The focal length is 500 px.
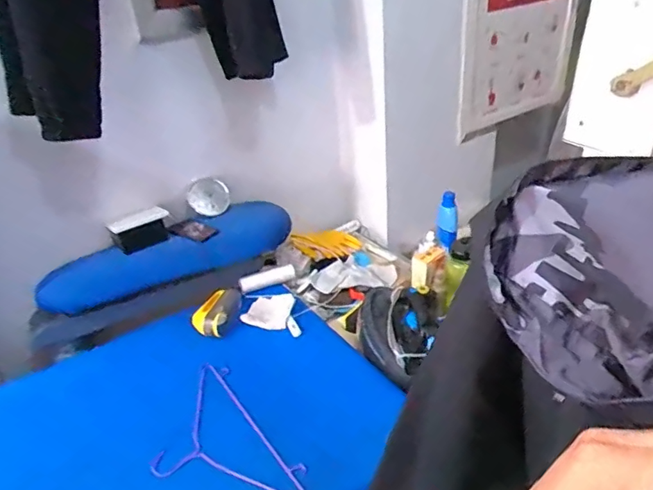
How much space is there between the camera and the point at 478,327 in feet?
1.276

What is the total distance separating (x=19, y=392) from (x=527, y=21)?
1889 mm

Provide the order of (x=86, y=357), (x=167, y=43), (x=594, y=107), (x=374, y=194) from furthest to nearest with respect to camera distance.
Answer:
(x=374, y=194) > (x=86, y=357) > (x=167, y=43) > (x=594, y=107)

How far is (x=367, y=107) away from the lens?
58.79 inches

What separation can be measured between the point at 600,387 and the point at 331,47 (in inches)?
49.92

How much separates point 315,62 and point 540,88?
0.957 metres

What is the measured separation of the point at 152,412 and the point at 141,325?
0.240 meters

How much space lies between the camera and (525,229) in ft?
1.038

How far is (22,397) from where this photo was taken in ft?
4.097

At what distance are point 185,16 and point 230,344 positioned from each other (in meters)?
0.811

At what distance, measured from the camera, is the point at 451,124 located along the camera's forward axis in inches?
65.81

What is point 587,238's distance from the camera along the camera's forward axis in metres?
0.284

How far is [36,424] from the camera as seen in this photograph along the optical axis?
1.271 meters

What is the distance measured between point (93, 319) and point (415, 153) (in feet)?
3.563

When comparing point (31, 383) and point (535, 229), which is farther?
point (31, 383)

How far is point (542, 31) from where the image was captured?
177.9cm

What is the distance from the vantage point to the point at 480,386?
403mm

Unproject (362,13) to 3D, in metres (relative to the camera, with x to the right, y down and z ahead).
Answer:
(0.095, -0.609, 1.317)

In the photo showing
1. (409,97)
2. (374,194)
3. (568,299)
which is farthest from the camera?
(374,194)

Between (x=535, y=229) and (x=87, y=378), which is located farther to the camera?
(x=87, y=378)

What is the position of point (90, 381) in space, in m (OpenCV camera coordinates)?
(-0.616, 0.355, 1.307)

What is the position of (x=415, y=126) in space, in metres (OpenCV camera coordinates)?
(0.281, -0.377, 1.590)

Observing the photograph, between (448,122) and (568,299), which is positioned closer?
(568,299)
